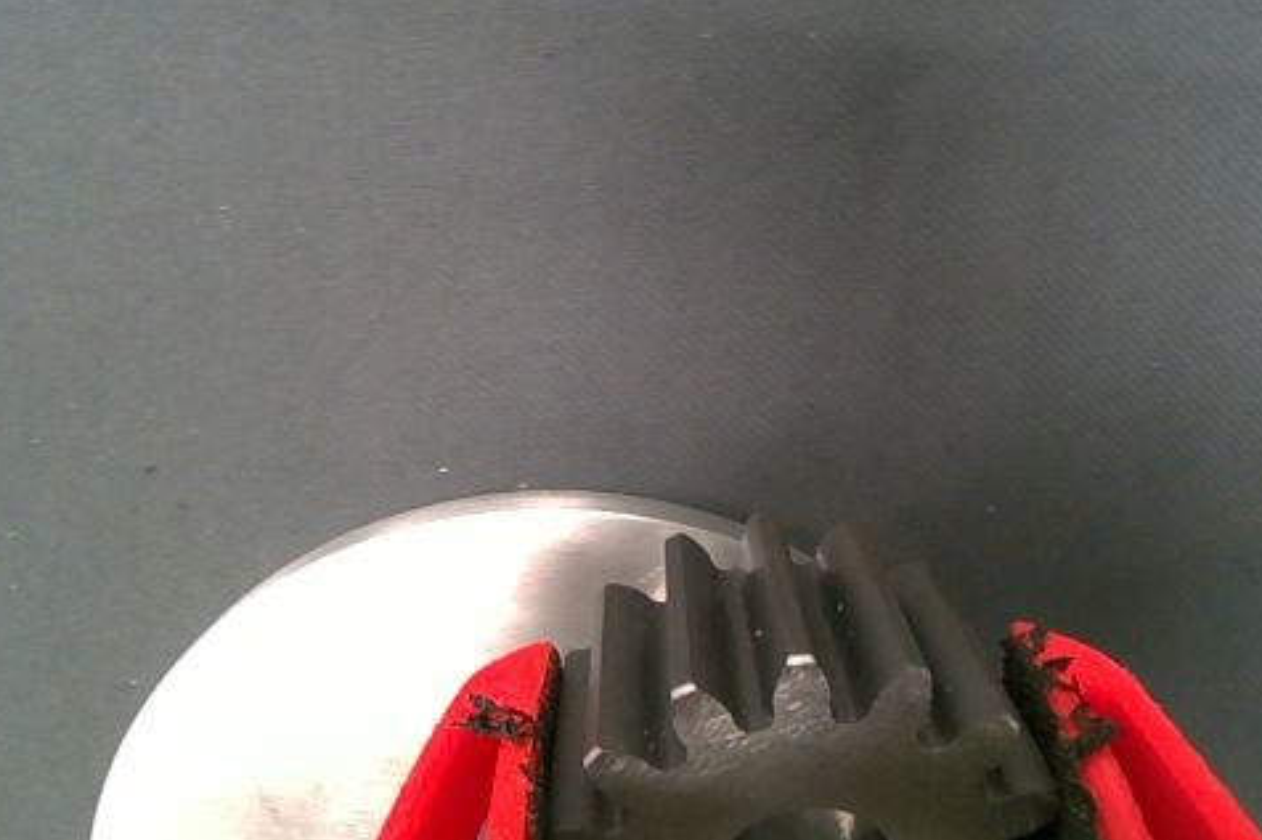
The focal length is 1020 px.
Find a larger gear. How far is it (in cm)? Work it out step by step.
Location: (802, 780)
Edge pixels: (555, 784), (1051, 784)
Apparent size = 1051 − 555 = 496 px
Physical size ≈ 3.8 cm
Depth = focal length × physical size / apparent size = 1020 × 3.8 / 496 = 7.8 cm
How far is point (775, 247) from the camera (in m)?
0.138
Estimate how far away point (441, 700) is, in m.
0.145
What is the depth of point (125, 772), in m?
0.146
